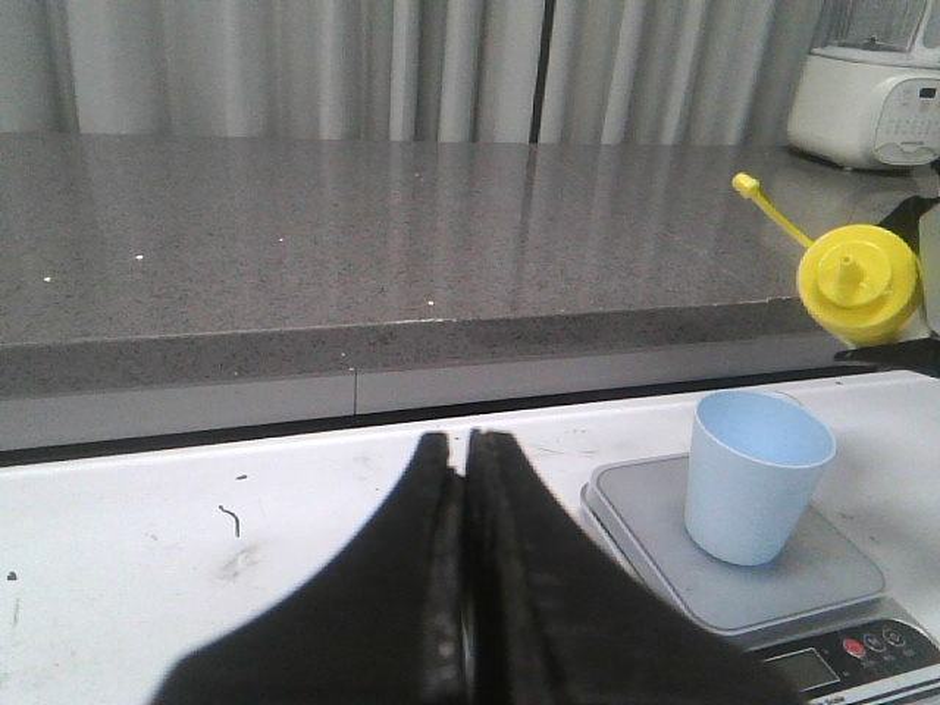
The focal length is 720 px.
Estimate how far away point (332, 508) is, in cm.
50.4
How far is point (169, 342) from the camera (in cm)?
51.5
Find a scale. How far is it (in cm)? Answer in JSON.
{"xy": [814, 613], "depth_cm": 40.0}
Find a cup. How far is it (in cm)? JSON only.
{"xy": [765, 470], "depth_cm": 38.1}
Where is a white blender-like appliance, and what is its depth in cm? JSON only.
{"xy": [867, 102], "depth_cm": 112.3}
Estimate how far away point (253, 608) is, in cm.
42.3
